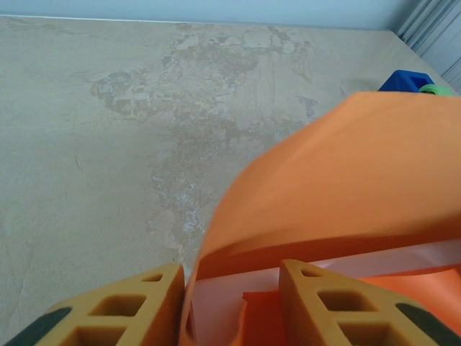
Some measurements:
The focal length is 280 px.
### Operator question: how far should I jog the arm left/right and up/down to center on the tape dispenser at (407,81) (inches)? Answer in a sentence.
9.5 in to the right and 0.6 in up should do it.

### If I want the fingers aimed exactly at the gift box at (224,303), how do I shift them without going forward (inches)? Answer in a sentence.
Move 0.1 in to the left and 0.2 in down to align with the gift box at (224,303).

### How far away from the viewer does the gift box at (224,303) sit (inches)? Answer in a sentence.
It's roughly 3.5 in from the lens.

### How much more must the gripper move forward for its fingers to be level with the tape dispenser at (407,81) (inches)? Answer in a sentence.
It's 12.8 in.

